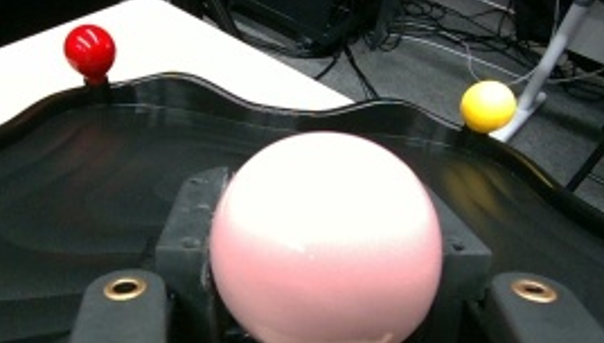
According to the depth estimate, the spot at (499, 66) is 1.88 m from the camera.
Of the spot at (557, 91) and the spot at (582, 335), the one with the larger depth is the spot at (557, 91).
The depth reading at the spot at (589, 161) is 1.18 m.
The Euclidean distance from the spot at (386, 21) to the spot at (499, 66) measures 0.55 m.
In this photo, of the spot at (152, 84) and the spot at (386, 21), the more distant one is the spot at (386, 21).
